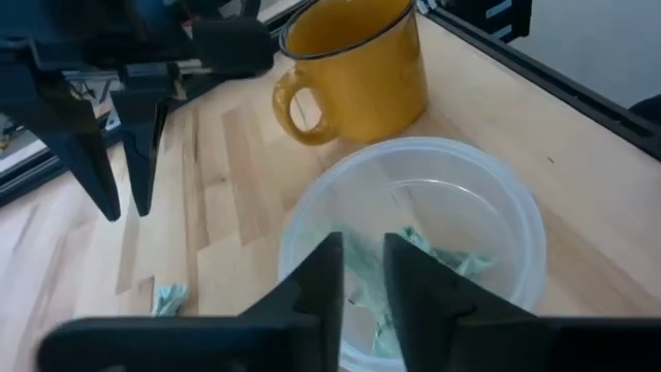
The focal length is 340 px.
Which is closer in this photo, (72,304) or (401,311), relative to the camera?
(401,311)

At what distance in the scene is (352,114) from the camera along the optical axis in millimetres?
272

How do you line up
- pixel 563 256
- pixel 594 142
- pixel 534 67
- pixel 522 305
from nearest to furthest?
pixel 522 305
pixel 563 256
pixel 594 142
pixel 534 67

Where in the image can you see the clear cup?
(454, 212)

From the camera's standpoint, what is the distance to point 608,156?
0.688 feet

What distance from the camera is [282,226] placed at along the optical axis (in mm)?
275

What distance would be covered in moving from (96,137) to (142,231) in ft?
0.577

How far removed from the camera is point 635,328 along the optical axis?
0.035 metres

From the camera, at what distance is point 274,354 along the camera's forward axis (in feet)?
0.117

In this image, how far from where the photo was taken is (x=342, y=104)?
0.874 feet

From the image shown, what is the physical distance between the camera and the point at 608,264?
17.5cm

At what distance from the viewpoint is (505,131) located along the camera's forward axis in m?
0.250

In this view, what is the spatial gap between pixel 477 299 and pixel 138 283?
0.313 meters

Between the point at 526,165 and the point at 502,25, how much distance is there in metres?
0.431

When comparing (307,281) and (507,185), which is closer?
(307,281)

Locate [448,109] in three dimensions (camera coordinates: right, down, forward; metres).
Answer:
(0.098, -0.068, 0.285)

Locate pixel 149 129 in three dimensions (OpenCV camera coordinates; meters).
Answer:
(-0.099, -0.032, 0.180)

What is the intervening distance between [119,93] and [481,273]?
20.2cm
